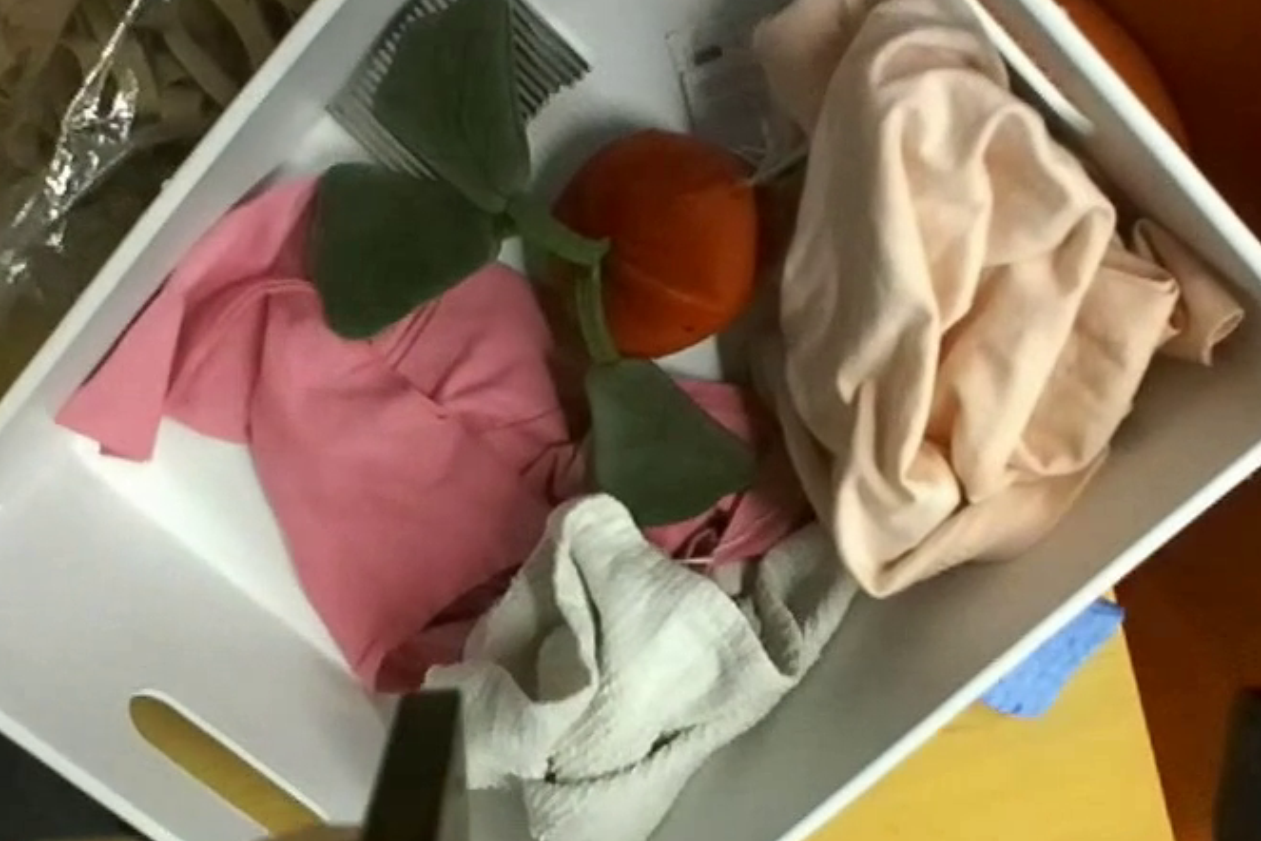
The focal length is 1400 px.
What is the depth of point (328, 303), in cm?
53.4
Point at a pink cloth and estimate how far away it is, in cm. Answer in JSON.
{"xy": [404, 427], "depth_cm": 55.6}
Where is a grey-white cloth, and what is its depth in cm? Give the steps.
Position in the image: (632, 664)
Endpoints: (527, 565), (743, 733)
Size in the image = sqrt((743 - 527)^2 + (733 - 565)^2) = 274 px
True size: about 10.3 cm
Distance from the camera = focal length * true size / size in the image = 1400 * 10.3 / 274 = 52.6 cm
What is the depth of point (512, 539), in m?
0.570
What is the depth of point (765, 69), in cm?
51.7
